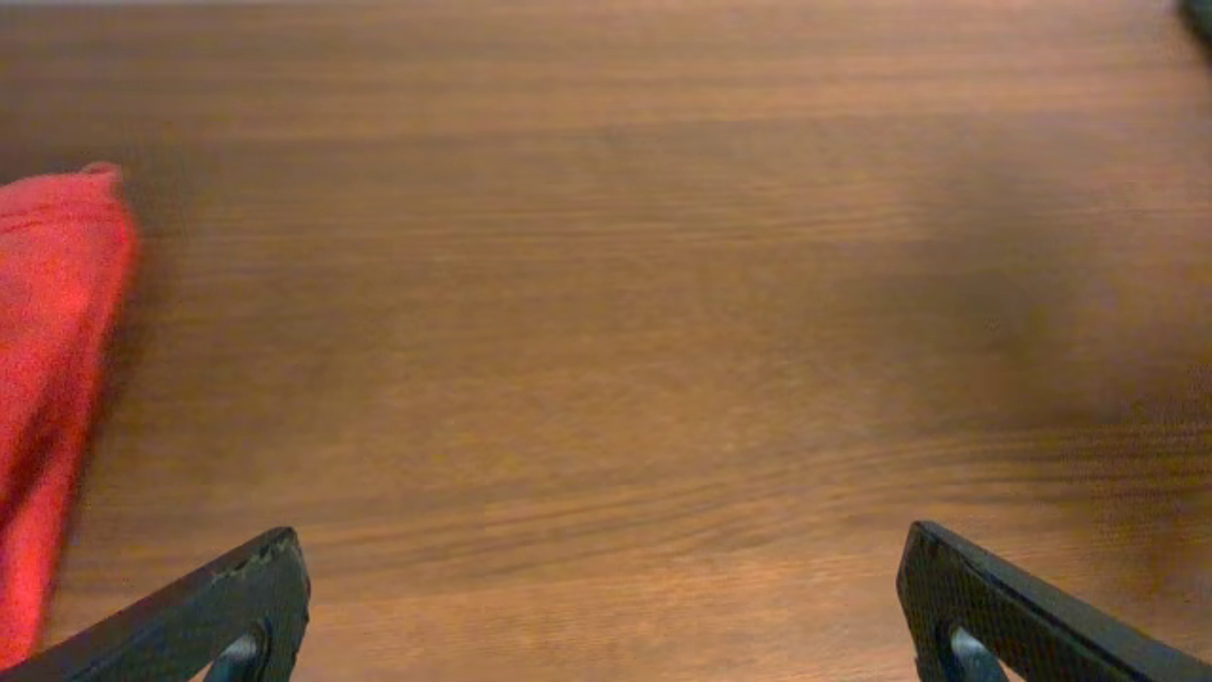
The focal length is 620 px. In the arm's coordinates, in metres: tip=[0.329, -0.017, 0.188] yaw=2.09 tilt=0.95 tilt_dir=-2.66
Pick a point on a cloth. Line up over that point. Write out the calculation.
Cloth: pixel (65, 218)
Where the gripper would land: (582, 630)
Offset right in the picture ≈ -0.257 m
Offset up in the picture ≈ 0.176 m
Picture right, in the arm's axes = (cos(yaw), sin(yaw)) = (cos(2.09), sin(2.09)) = (-0.496, 0.868)
Picture up, in the arm's axes = (-sin(yaw), cos(yaw)) = (-0.868, -0.496)
Move = offset right · picture right + offset up · picture up = -0.257 · (-0.496, 0.868) + 0.176 · (-0.868, -0.496) = (-0.025, -0.310) m
Target = tip + move = (0.329, -0.017) + (-0.025, -0.310) = (0.304, -0.327) m
Length of the move = √((-0.025)² + (-0.310)²) = 0.311 m
Lined up already (within 0.02 m)? 0.311 ≥ 0.02, so no
